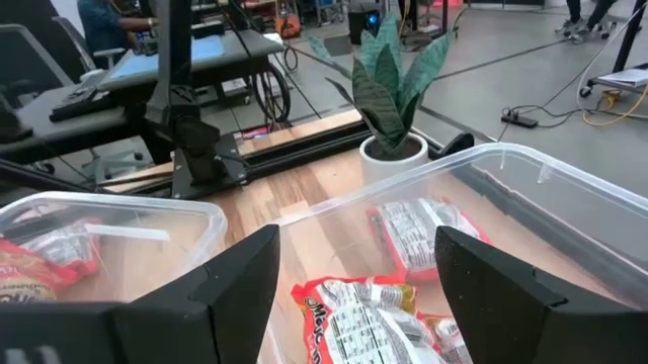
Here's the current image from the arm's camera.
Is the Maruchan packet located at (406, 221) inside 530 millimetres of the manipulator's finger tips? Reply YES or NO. YES.
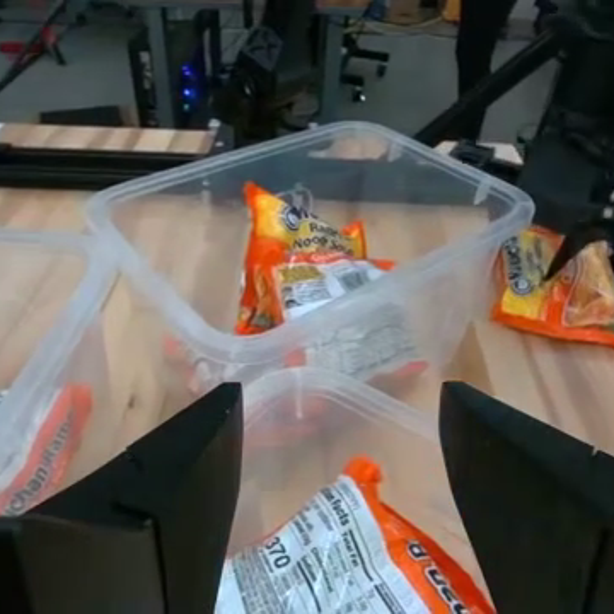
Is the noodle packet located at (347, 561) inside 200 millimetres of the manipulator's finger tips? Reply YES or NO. YES.
